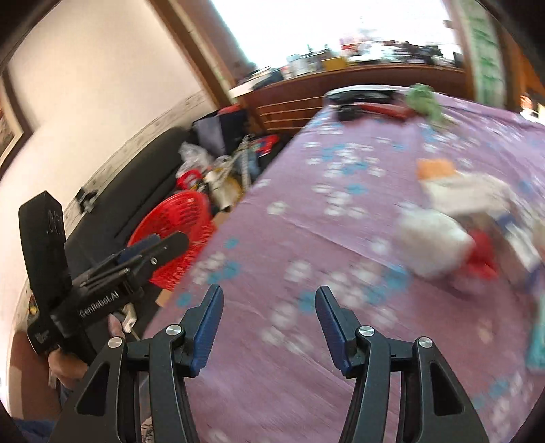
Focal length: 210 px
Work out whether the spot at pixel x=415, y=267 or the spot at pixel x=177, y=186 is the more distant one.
spot at pixel x=177, y=186
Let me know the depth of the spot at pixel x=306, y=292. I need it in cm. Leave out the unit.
20.4
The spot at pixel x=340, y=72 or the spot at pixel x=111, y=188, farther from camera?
spot at pixel x=111, y=188
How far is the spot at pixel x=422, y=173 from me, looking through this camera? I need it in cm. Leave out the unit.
20.3
